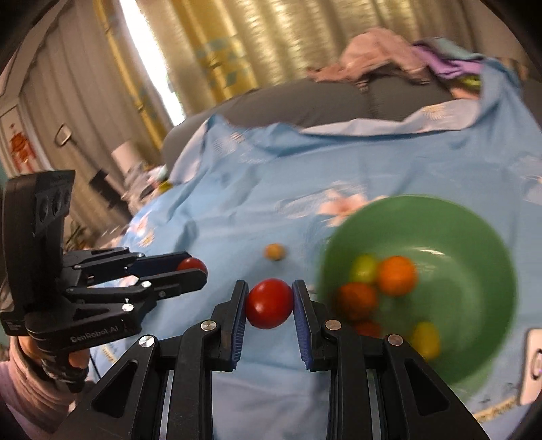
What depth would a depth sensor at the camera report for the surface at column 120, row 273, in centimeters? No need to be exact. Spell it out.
Fourteen centimetres
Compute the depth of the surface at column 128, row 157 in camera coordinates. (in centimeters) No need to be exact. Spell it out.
Ninety-seven centimetres
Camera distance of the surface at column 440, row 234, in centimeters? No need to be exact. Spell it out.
Nineteen centimetres
